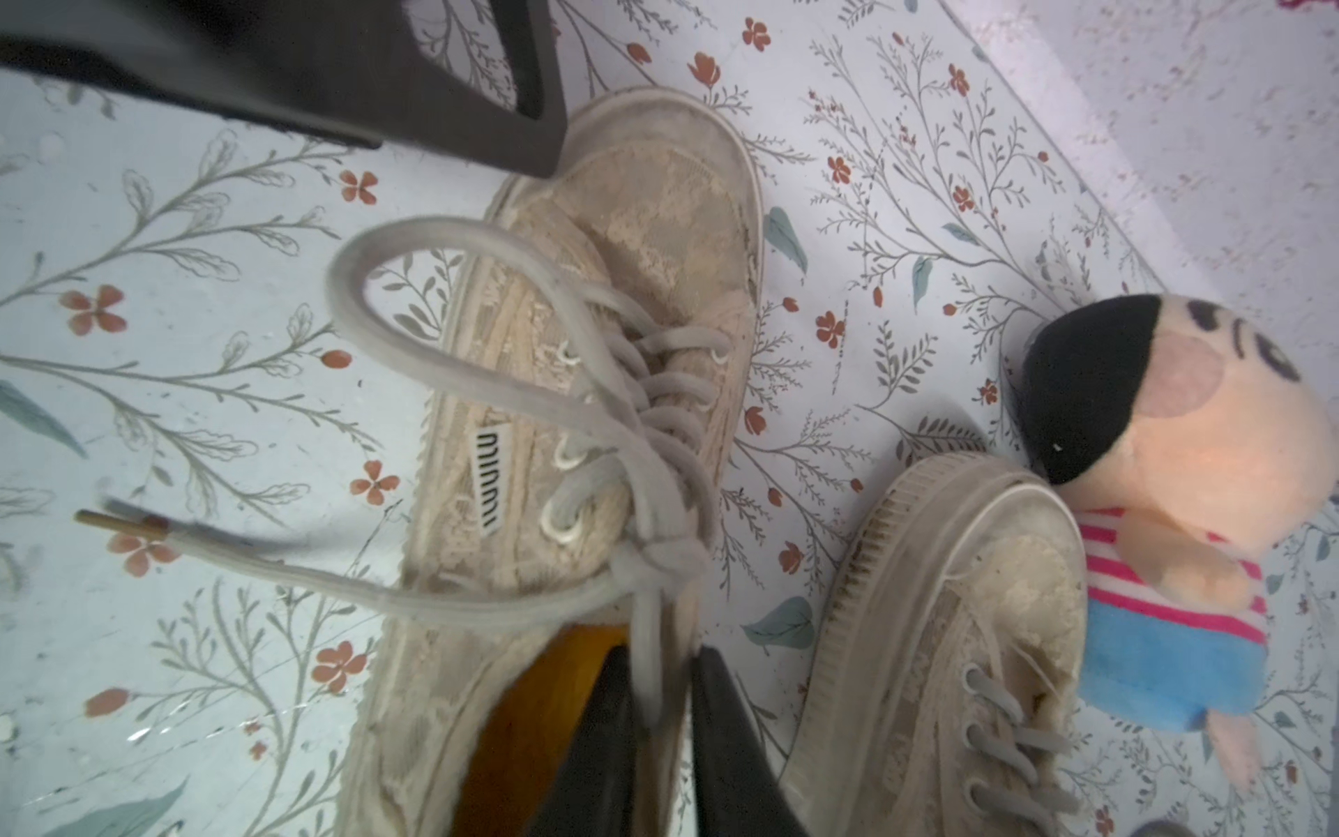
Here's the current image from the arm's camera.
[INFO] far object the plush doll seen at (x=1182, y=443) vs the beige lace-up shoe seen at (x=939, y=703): the plush doll
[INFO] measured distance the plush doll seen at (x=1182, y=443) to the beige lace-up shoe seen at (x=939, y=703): 13.4 centimeters
